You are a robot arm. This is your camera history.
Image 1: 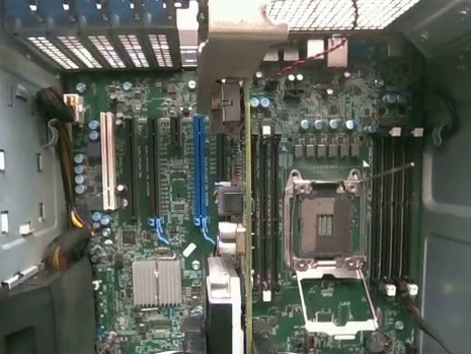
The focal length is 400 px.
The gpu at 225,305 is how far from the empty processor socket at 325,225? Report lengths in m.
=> Looks like 0.269 metres.
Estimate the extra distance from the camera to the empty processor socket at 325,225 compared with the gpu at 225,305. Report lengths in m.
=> 0.255 metres farther.
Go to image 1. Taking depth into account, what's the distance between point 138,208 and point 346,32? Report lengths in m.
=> It comes to 0.232 metres.
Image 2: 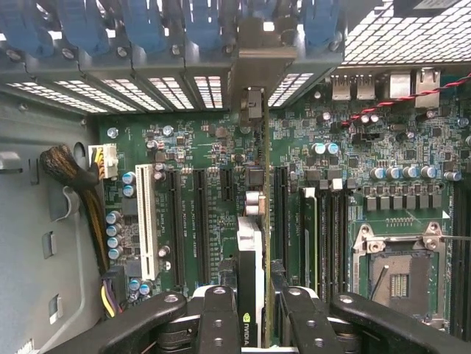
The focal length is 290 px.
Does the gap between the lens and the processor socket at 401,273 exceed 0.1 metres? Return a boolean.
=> true
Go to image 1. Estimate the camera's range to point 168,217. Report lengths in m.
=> Looks like 0.364 metres.
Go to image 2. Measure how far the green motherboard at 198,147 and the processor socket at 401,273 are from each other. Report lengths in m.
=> Around 0.190 metres, point to point.
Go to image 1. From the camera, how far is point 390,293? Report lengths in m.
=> Somewhere near 0.366 metres.
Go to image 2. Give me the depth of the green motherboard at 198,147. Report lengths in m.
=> Estimated at 0.221 metres.
